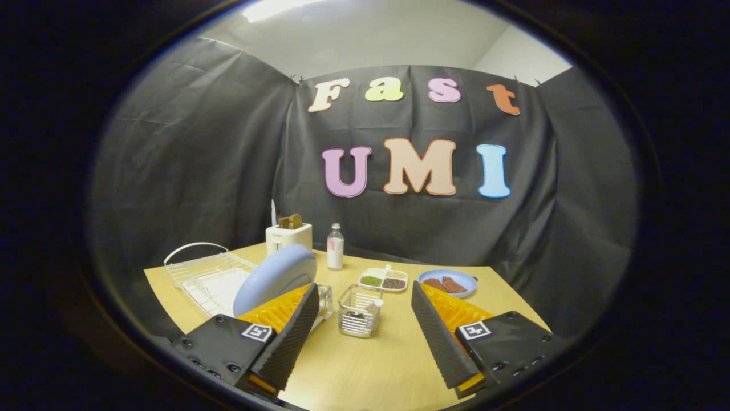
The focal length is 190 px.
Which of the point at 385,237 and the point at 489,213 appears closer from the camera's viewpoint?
the point at 489,213

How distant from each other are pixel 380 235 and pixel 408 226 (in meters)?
0.160

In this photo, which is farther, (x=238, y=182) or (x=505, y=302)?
(x=238, y=182)

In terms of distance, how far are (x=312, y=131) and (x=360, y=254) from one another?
3.045 feet

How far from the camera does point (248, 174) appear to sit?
87.1 centimetres

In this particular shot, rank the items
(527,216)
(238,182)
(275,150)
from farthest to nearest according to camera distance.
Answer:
(275,150) → (238,182) → (527,216)

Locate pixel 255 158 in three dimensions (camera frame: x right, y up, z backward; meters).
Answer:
(-0.673, 0.364, -0.894)

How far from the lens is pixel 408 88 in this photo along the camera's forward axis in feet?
2.805

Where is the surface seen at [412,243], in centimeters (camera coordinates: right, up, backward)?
(21.6, -18.3, -95.2)

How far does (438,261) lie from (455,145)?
69.8 cm

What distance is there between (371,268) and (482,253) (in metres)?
0.556

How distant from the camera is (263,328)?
61mm

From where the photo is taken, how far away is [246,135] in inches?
30.90

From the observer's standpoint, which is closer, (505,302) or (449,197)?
(505,302)

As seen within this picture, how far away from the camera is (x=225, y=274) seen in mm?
456

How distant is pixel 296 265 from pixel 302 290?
0.402 feet

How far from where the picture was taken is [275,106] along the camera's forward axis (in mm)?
911

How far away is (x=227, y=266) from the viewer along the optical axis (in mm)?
490

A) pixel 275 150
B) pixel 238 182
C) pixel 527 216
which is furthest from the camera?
pixel 275 150

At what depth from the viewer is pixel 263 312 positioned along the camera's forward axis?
0.084 metres

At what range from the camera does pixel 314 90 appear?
1.024 meters

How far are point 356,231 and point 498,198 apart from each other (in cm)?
79.1

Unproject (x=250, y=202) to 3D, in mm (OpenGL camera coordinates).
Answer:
(-693, 70, -918)
